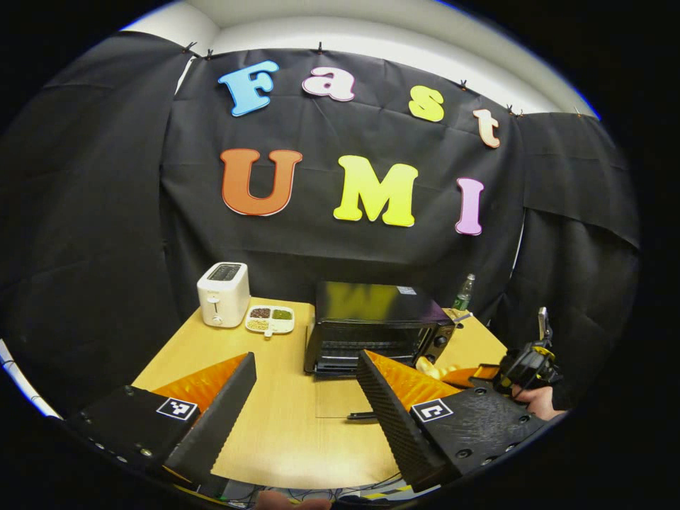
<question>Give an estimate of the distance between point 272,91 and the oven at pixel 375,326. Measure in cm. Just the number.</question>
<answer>99.2</answer>
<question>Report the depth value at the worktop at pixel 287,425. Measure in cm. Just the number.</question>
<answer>29.6</answer>
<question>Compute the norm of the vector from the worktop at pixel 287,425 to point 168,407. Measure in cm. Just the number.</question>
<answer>38.2</answer>
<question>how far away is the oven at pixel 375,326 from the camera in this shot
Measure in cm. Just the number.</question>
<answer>41.0</answer>
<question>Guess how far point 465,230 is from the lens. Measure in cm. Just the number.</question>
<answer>87.9</answer>
